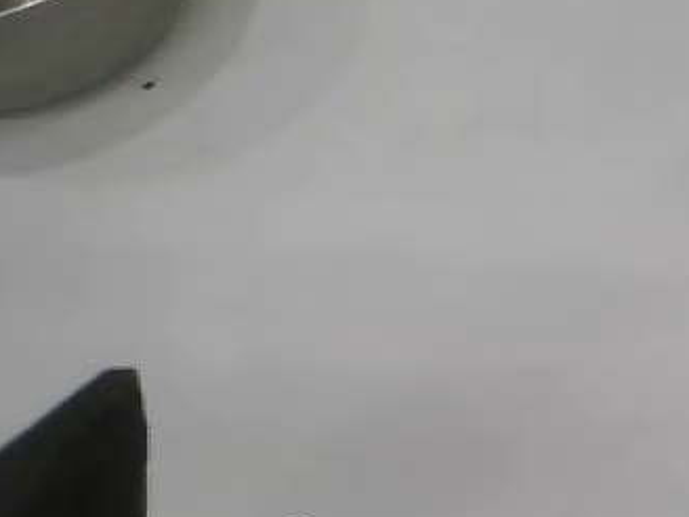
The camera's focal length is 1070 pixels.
Query: Looking at this photo, what's the depth of the point at (450, 154), in centimetres? No need to be exact. Tell me briefly.
Result: Close to 40 centimeters.
Query: Could you check if the point at (356, 476) is closer to the camera than 70 centimeters? Answer yes or no.
Result: yes
Query: How far is the point at (192, 185) located from the point at (99, 354), in centimetres? No need to be exact. Tell me briefly.
Result: Somewhere around 7 centimeters.
Query: What is the depth value of the point at (223, 5), in centimetres? No need to be exact. Tell me briefly.
Result: Looks like 46 centimeters.
Query: Let me know whether the point at (566, 223) is farther from the camera than 20 centimeters. Answer yes or no.
Result: yes
Query: Let me know whether the point at (192, 185) is farther from the camera than 20 centimeters. Answer yes or no.
Result: yes
Query: Find the depth of the point at (99, 354). [centimetres] No need to be exact. Answer in a sentence.
Result: It's roughly 37 centimeters from the lens.
Query: does the point at (612, 370) exceed 15 centimeters in distance from the camera
Answer yes or no.
Result: yes
